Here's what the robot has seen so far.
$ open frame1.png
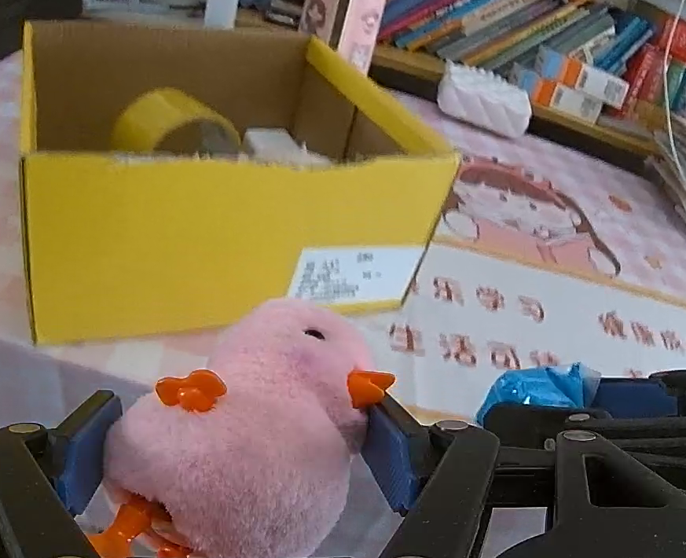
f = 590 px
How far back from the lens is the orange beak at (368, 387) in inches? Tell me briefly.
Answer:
About 5.0 inches from the camera.
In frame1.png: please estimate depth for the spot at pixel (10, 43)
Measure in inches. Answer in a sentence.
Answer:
It's roughly 22.8 inches from the lens.
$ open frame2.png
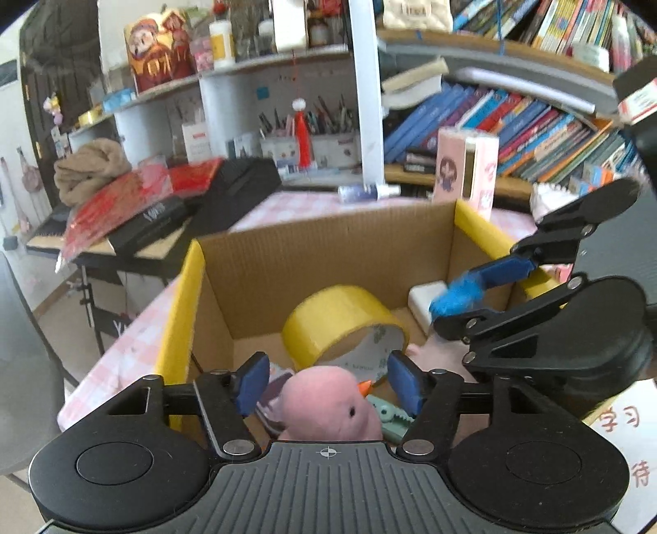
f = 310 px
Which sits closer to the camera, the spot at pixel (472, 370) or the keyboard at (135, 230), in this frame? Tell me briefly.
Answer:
the spot at pixel (472, 370)
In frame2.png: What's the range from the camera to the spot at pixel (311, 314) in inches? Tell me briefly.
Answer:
7.9 inches or so.
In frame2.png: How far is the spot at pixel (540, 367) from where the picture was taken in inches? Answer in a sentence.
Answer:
It's 3.3 inches away.
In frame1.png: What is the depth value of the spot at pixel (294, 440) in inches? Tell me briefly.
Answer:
Somewhere near 4.4 inches.
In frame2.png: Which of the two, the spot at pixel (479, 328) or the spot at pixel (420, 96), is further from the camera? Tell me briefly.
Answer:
The spot at pixel (420, 96), by depth.
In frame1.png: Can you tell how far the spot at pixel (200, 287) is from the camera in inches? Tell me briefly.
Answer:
11.8 inches.
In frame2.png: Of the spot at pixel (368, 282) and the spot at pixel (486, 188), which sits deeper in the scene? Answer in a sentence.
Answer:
The spot at pixel (486, 188) is the more distant one.
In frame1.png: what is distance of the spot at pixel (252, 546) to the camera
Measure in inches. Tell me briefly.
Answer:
Close to 4.1 inches.
